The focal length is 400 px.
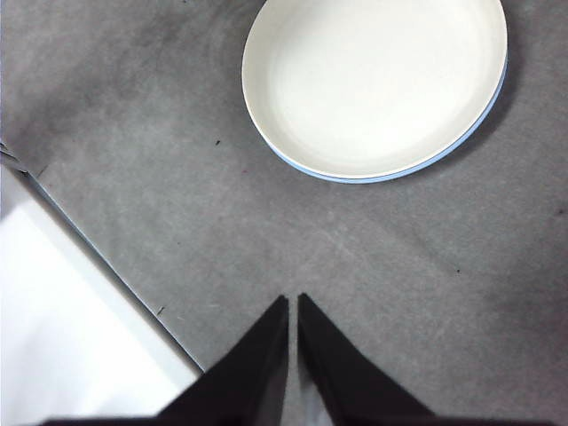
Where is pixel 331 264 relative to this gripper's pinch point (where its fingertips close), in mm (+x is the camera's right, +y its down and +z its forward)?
(30, 12, 186)

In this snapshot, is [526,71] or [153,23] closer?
[526,71]

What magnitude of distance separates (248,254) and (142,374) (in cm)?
13.3

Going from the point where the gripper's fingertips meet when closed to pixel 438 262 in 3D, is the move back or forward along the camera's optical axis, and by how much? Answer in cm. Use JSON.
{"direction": "forward", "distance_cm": 16.1}

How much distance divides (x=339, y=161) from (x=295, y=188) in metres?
0.05

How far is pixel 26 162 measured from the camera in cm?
44.9

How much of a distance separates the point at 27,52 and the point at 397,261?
20.33 inches

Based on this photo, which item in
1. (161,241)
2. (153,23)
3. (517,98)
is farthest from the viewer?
(153,23)

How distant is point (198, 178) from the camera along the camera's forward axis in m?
0.37

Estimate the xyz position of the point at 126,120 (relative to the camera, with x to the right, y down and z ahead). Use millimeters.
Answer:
(-171, -95, 418)

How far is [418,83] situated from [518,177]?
0.337 ft

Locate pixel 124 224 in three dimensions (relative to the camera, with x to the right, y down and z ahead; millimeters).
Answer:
(-159, 12, 383)

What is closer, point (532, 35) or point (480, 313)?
point (480, 313)

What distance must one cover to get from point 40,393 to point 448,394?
13.61 inches

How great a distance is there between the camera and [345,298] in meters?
0.30

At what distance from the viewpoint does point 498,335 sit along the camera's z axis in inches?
10.29

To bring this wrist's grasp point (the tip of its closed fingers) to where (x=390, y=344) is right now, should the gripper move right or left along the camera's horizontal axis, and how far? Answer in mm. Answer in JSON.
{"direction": "right", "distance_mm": 69}

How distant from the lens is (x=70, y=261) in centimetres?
39.1

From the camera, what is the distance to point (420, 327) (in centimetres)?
27.7

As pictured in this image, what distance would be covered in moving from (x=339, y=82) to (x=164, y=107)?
0.18 meters

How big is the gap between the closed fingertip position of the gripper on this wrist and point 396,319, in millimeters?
183

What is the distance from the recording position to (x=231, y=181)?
0.36 meters

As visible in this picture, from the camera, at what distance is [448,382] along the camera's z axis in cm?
26.4

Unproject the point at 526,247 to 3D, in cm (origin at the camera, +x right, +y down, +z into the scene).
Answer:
(15.7, 2.4, 26.9)

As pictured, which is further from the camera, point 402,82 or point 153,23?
point 153,23

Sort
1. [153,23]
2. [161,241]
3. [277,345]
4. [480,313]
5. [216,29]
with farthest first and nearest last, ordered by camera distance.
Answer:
[153,23]
[216,29]
[161,241]
[480,313]
[277,345]

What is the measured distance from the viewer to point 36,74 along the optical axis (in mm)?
485
